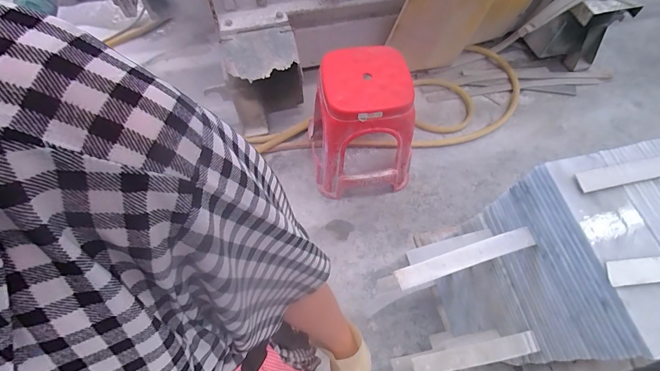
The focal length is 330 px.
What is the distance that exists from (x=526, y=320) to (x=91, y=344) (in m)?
0.72

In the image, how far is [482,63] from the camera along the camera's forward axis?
1.79m

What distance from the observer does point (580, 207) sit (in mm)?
516

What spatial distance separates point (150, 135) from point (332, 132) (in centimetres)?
98.9

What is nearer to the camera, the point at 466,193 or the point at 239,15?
the point at 239,15

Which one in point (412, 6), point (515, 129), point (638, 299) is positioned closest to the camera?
point (638, 299)

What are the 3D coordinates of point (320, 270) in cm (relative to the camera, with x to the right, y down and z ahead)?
(-0.9, 8.2, 31.7)

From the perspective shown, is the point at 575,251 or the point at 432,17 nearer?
the point at 575,251

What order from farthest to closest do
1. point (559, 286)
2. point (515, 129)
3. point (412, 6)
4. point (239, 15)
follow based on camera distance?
point (515, 129) → point (412, 6) → point (239, 15) → point (559, 286)

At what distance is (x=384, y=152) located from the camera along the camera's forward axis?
144.3 centimetres

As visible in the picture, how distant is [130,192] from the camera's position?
0.13 m

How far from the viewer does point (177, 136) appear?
0.460 ft

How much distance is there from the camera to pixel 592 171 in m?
0.54

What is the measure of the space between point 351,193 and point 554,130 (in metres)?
1.04

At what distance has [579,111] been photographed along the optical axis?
1.60 metres

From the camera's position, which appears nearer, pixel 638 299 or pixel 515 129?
pixel 638 299

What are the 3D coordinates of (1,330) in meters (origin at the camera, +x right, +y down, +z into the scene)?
(-0.120, 0.053, 0.127)

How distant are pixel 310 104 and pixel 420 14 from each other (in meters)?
0.61

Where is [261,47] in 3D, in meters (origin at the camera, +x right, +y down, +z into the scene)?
(-0.254, -0.520, 1.243)

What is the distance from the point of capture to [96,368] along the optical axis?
0.515ft

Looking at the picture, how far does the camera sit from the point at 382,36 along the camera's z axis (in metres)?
1.58

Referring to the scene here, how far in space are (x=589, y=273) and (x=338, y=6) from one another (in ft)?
4.11

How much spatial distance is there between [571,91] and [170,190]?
2.13 metres
